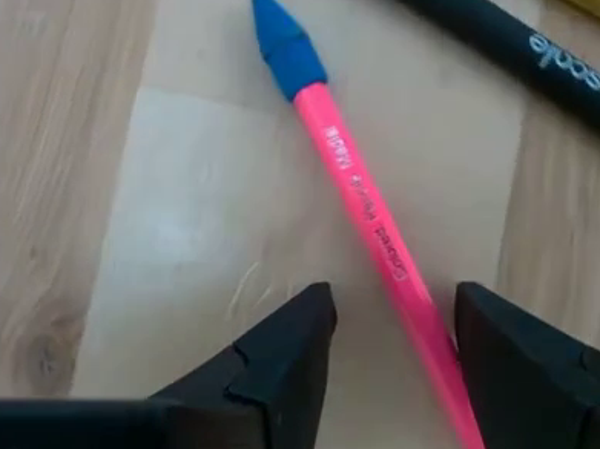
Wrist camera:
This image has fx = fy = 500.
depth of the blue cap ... 0.091 m
